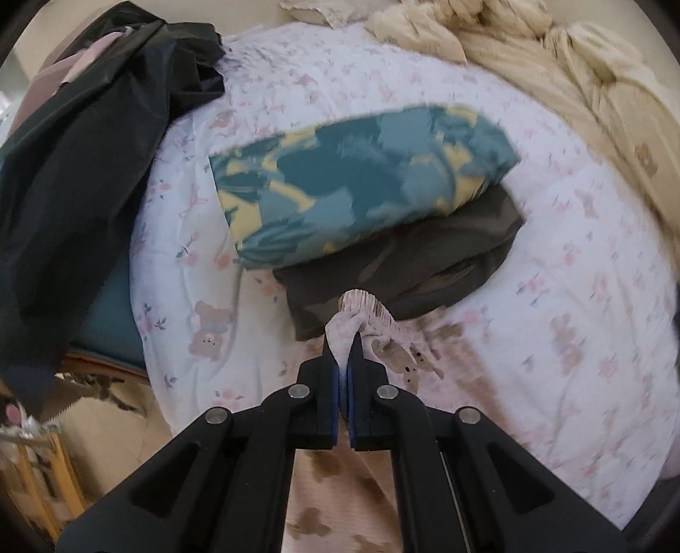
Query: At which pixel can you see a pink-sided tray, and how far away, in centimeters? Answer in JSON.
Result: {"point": null, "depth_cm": null}
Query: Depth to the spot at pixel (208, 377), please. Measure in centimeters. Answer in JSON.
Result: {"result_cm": 23.6}
